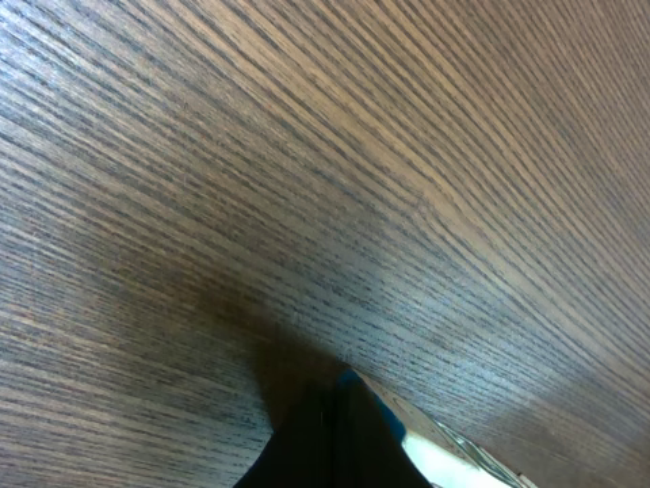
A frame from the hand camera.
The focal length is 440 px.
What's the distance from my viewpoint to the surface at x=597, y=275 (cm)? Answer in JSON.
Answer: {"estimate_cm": 15.3}
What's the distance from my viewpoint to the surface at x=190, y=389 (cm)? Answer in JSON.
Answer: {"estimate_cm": 10.2}
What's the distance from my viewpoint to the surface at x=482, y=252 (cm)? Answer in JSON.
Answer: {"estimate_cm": 12.9}
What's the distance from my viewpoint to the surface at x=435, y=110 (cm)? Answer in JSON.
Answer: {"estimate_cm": 11.1}
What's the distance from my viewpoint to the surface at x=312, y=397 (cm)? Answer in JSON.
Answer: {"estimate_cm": 8.3}
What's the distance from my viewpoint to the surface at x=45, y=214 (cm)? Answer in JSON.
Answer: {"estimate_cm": 8.3}
